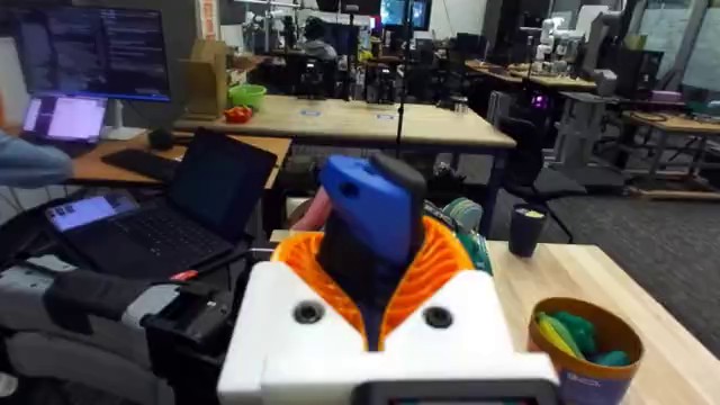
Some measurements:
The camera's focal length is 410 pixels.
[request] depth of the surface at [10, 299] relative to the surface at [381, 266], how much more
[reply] 28 cm
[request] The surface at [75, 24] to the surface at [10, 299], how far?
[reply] 142 cm
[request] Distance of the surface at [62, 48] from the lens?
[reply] 146 cm
